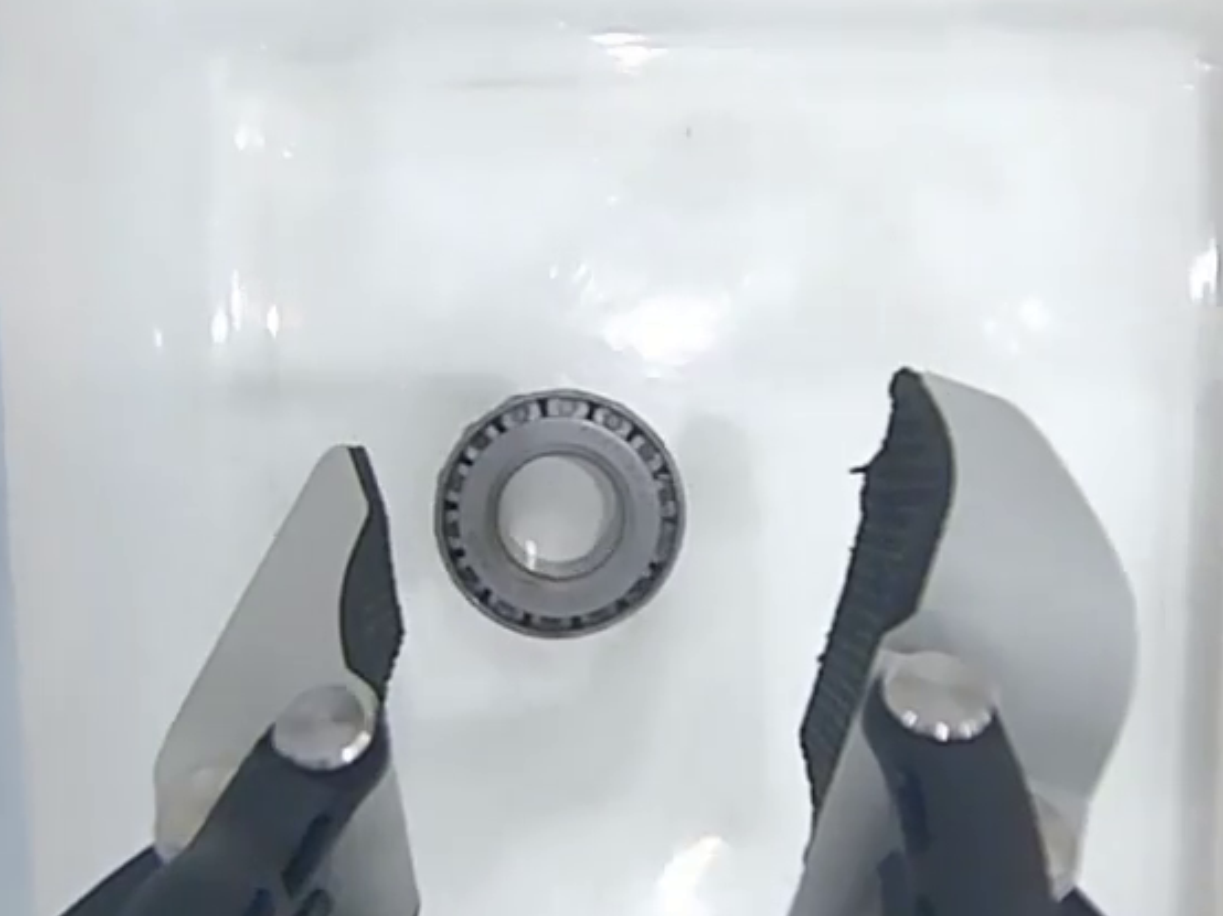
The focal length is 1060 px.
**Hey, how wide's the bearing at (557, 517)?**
3.8 cm

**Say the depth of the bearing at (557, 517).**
16.9 cm

